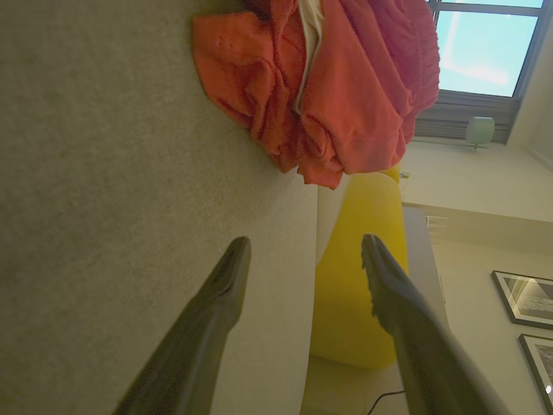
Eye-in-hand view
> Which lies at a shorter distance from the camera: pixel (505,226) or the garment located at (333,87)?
The garment located at (333,87), it seems.
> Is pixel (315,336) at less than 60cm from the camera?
no
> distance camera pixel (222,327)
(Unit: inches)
About 3.0in from the camera.
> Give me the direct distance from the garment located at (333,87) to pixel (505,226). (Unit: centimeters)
Looks like 236.2cm.
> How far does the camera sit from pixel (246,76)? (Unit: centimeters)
It's 13.8cm away.
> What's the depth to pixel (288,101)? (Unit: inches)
It's roughly 6.1in from the lens.
